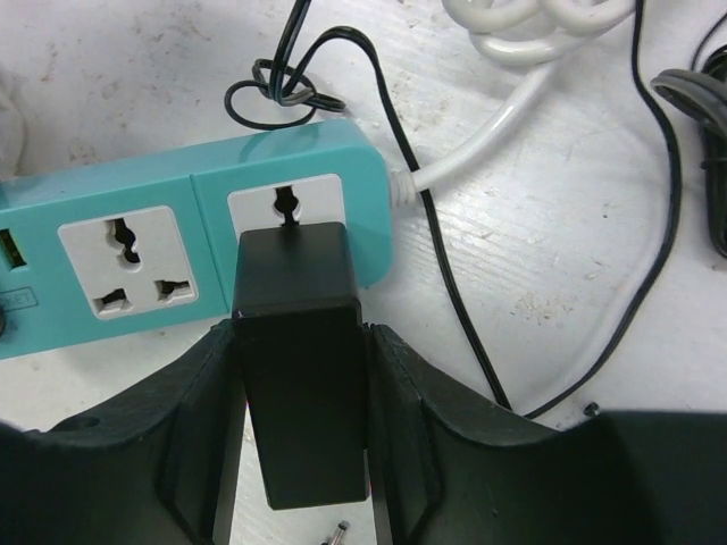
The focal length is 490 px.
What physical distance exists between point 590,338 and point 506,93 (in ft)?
0.301

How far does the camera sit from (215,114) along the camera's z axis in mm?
206

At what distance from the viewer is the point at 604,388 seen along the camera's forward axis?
0.173 meters

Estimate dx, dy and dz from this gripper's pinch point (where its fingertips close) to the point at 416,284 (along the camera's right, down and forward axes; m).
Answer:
(0.037, -0.014, 0.038)

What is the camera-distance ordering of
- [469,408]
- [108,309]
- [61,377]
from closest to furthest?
[469,408] < [108,309] < [61,377]

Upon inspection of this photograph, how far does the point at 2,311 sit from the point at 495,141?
17.3 cm

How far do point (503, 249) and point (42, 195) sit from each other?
150mm

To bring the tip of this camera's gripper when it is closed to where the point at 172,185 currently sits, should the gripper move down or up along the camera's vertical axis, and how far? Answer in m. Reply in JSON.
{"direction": "up", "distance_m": 0.042}

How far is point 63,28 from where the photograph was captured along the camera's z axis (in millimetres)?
224

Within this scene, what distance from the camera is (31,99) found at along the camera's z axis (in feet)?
0.738

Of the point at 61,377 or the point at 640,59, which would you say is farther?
the point at 61,377

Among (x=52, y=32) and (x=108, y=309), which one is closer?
(x=108, y=309)

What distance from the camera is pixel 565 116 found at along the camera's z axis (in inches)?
7.11

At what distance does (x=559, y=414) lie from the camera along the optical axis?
0.175 metres

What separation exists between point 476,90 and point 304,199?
0.288 feet

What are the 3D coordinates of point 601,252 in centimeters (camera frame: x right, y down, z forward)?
(8.0, -0.7, 17.6)

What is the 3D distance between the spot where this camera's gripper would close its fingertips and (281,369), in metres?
0.033

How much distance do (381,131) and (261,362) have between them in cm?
11.3

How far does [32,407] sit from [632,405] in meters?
0.247

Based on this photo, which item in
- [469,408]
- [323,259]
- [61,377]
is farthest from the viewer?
[61,377]

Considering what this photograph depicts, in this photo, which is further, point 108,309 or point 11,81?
point 11,81

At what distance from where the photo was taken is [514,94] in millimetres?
180

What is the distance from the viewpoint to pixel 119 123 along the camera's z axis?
0.704 feet

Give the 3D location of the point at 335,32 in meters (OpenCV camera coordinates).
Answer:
(-0.011, -0.096, 0.196)

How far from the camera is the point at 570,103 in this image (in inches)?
7.10

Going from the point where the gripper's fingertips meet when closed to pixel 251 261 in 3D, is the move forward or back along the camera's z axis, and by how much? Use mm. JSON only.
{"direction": "back", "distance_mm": 22}

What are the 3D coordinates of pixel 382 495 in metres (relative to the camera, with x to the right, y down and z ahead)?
(0.004, 0.046, 0.103)
